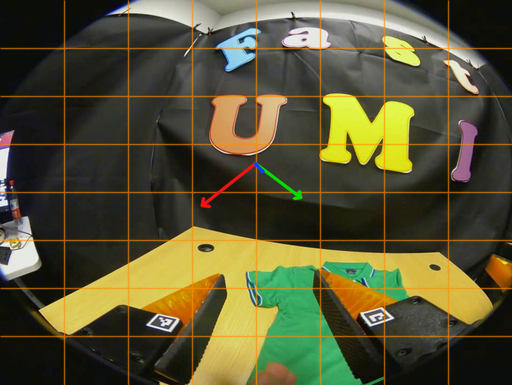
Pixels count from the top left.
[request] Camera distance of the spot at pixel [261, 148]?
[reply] 553 mm
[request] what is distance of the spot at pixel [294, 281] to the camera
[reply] 341 mm
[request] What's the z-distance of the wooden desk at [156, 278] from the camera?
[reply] 300 mm
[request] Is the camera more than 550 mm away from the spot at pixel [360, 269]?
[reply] no
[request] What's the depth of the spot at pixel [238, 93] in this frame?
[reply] 559 mm
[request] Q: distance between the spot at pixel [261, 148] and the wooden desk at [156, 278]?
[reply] 528 mm
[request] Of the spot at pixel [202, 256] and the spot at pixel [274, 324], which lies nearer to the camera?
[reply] the spot at pixel [274, 324]
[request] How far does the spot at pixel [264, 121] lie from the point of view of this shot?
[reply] 543 mm
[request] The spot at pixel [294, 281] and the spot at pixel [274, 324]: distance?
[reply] 143 mm
